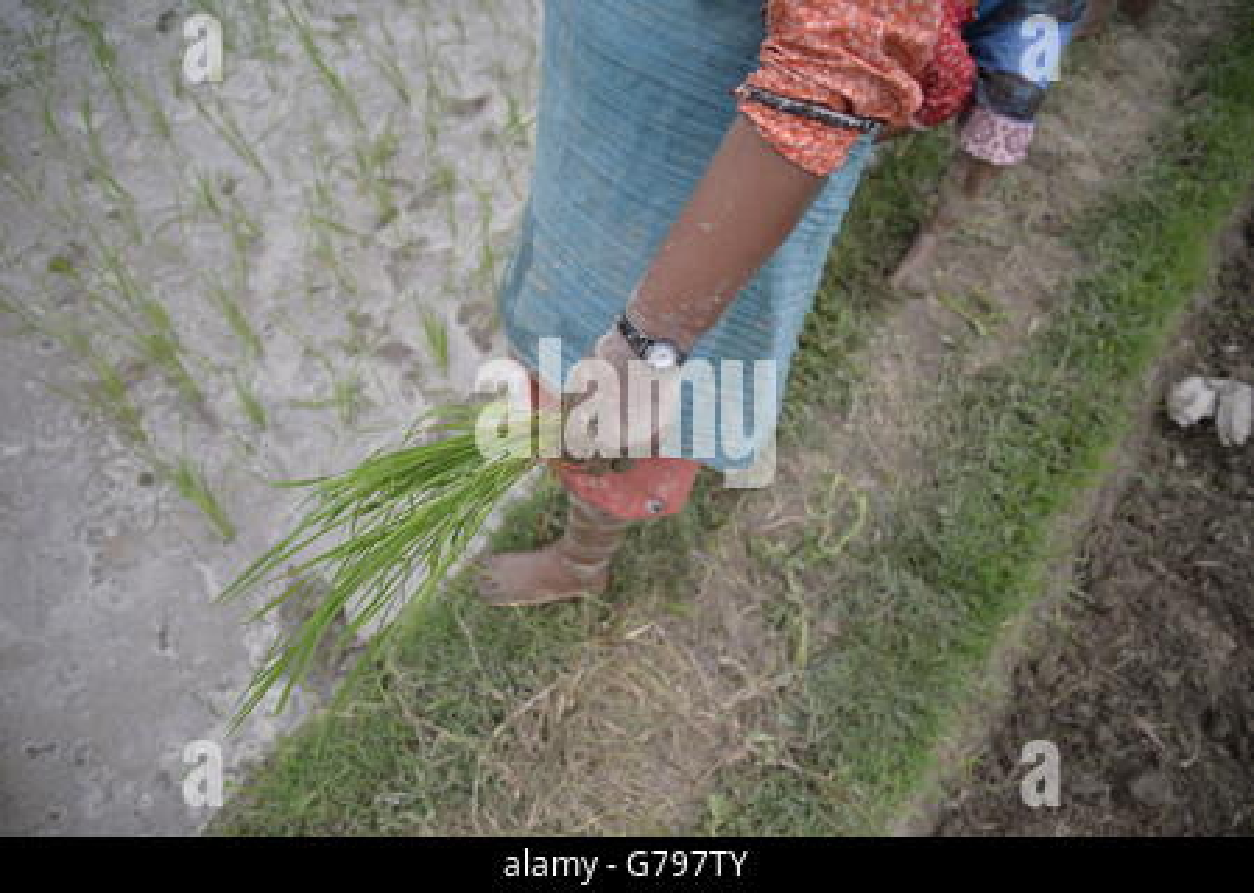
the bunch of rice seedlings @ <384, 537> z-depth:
0.812 m
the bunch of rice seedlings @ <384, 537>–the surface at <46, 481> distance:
0.541 m
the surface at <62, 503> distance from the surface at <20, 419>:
0.112 m
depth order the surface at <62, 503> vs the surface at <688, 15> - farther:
the surface at <62, 503>
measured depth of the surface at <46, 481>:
1.152 m
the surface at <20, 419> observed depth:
1.178 m
